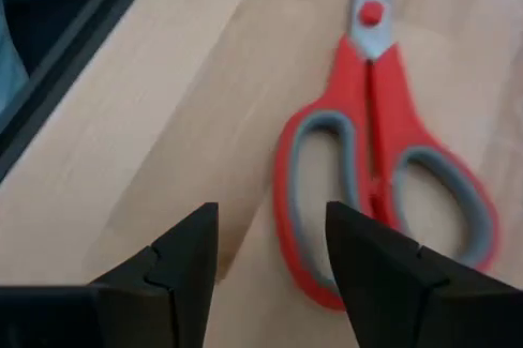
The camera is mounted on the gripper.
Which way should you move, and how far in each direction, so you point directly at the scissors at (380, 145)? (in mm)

The move is 41 mm to the right and 16 mm up.

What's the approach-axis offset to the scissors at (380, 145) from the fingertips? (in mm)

About 23 mm, forward only.

